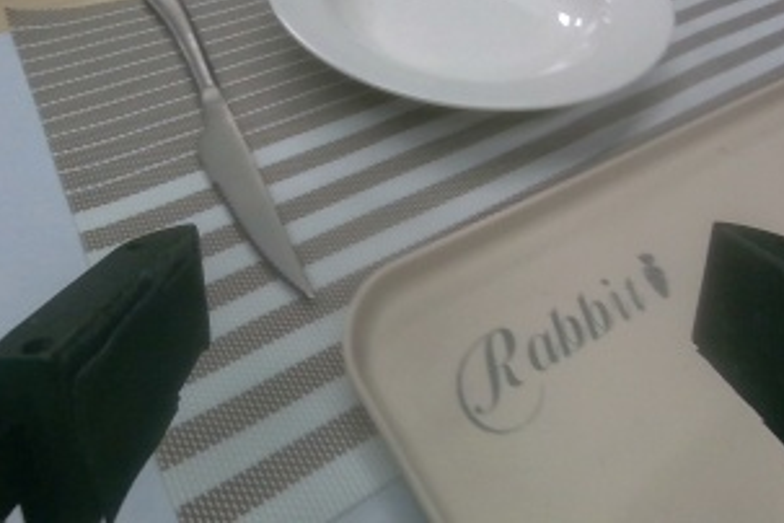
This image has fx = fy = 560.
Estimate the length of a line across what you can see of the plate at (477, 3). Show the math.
True span ≈ 20.1 cm
Edge pixels: (272, 6), (671, 6)
Span in pixels = 671 − 272 = 399 px
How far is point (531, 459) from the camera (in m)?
0.18
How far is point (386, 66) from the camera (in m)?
0.25
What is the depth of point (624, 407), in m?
0.19
